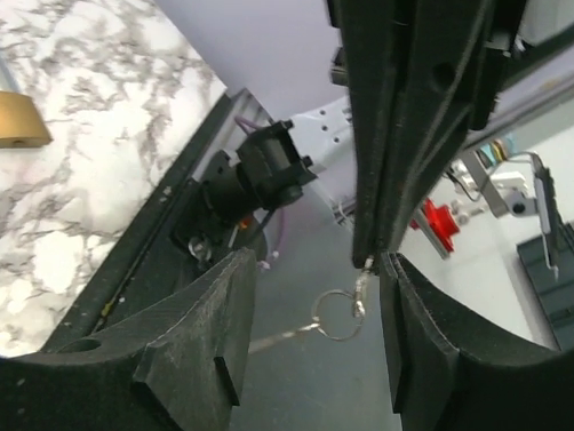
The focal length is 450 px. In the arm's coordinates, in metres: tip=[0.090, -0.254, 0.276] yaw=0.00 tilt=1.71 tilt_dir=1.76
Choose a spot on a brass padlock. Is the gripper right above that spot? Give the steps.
Brass padlock: at (5, 119)
Where the gripper would land: left of the picture
Gap right in the picture ≈ -0.111 m (measured parallel to the ground, though from here the point appears right of the landing spot)
Gap up in the picture ≈ 0.221 m
Picture right, in the arm's axes = (cos(yaw), sin(yaw)) = (cos(0.00), sin(0.00)) = (1.000, 0.000)
Picture up, in the arm's axes = (-sin(yaw), cos(yaw)) = (0.000, 1.000)
Move = gap right · picture right + gap up · picture up = -0.111 · (1.000, 0.000) + 0.221 · (0.000, 1.000) = (-0.111, 0.221) m
New position = tip + move = (0.090, -0.254) + (-0.111, 0.221) = (-0.021, -0.033) m
Distance to move = √((-0.111)² + 0.221²) = 0.247 m
Lined up (within 0.02 m)? 0.247 ≥ 0.02, so no
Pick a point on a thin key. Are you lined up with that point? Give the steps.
Thin key: at (263, 343)
Where the gripper would land: left of the picture
Gap right in the picture ≈ 0.228 m
Gap up in the picture ≈ 0.215 m
Picture right, in the arm's axes = (cos(yaw), sin(yaw)) = (cos(0.00), sin(0.00)) = (1.000, 0.000)
Picture up, in the arm's axes = (-sin(yaw), cos(yaw)) = (0.000, 1.000)
Move = gap right · picture right + gap up · picture up = 0.228 · (1.000, 0.000) + 0.215 · (0.000, 1.000) = (0.228, 0.215) m
New position = tip + move = (0.090, -0.254) + (0.228, 0.215) = (0.318, -0.039) m
Distance to move = √(0.228² + 0.215²) = 0.313 m
Lined up (within 0.02 m)? 0.313 ≥ 0.02, so no
